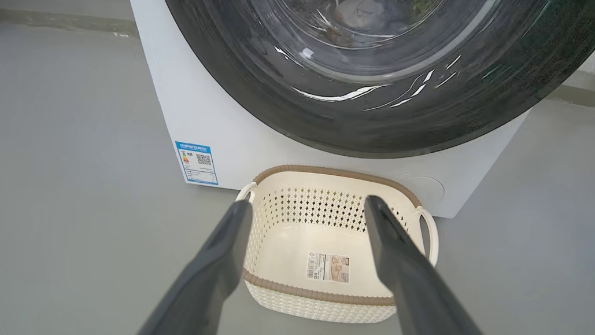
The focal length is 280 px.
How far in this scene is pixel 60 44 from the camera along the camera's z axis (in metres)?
1.026

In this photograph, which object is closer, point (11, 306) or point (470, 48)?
point (470, 48)

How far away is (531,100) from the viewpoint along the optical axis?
347 millimetres

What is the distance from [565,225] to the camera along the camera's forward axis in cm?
62.1

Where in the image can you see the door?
(353,121)

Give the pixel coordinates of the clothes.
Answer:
(361, 11)

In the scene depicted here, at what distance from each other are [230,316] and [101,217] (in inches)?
12.87

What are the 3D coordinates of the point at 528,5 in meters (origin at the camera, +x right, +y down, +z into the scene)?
(0.254, -0.179, 0.280)

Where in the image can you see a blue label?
[196,163]

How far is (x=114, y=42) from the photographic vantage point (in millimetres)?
1068

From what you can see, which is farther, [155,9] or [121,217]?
[121,217]

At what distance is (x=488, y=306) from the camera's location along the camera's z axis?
0.477 meters

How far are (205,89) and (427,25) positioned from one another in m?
0.336

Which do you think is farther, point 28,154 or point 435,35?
point 28,154

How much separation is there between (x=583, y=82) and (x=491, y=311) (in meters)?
1.294

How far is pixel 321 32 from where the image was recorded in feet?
1.288

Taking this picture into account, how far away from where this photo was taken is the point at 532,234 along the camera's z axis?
0.595 m

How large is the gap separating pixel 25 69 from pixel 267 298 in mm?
1094

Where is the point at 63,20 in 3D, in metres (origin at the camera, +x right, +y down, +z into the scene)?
(-0.864, -0.542, 1.032)

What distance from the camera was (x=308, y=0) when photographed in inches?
14.64
